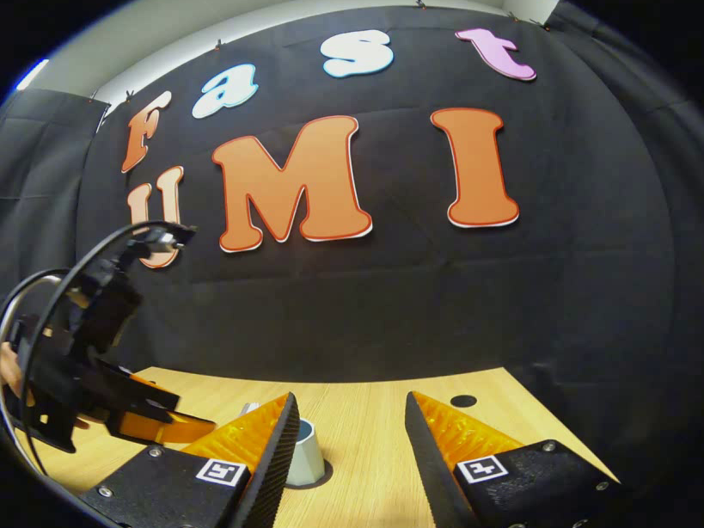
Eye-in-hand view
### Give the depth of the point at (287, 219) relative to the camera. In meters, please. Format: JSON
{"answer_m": 0.558}

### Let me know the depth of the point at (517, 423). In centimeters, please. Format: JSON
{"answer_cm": 32.1}

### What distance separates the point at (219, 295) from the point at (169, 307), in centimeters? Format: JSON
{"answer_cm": 19.9}

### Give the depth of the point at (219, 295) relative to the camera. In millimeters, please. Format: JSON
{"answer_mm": 617}

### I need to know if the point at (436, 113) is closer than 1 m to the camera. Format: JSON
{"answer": true}

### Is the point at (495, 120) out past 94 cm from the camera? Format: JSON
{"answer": false}

